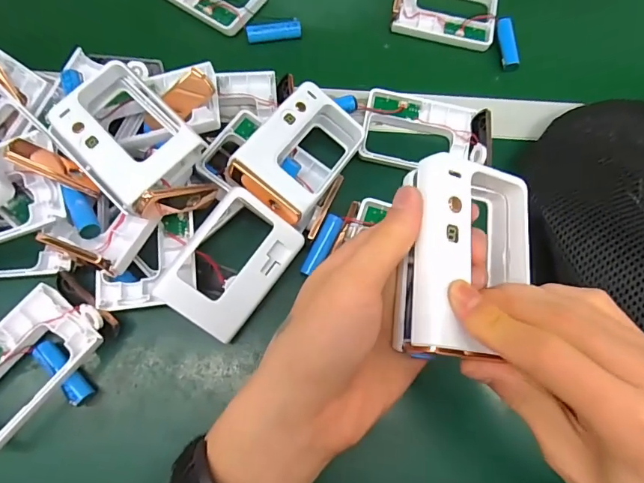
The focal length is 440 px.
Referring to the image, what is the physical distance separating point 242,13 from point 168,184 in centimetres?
20.4

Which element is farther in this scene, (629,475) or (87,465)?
(87,465)

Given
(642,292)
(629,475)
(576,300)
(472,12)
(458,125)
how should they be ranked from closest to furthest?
1. (629,475)
2. (576,300)
3. (642,292)
4. (458,125)
5. (472,12)

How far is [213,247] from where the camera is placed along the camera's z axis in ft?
1.155

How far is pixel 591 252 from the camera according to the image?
0.297 m

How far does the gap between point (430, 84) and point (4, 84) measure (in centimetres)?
37.1

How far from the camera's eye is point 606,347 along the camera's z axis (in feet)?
0.586

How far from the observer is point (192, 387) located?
31.3cm

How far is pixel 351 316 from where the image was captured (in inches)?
7.60

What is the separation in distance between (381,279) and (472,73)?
31.8cm

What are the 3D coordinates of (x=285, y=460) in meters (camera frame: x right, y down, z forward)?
(-0.016, 0.097, 0.196)

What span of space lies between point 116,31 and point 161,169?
0.564 m

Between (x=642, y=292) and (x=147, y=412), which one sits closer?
(x=642, y=292)

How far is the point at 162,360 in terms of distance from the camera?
12.40 inches

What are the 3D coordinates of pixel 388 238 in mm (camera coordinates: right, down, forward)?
(31, -2, 206)

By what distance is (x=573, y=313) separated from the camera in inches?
7.56

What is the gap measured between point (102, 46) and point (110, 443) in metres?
0.637

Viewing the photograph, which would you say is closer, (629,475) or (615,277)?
(629,475)

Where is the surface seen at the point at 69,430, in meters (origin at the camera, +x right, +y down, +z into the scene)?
(-0.172, 0.128, 0.298)

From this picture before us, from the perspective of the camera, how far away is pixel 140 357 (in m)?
0.315

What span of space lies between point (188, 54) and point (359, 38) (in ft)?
1.534

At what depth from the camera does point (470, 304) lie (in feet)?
0.630

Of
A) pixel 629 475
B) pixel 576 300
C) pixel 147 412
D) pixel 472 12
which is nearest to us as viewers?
pixel 629 475
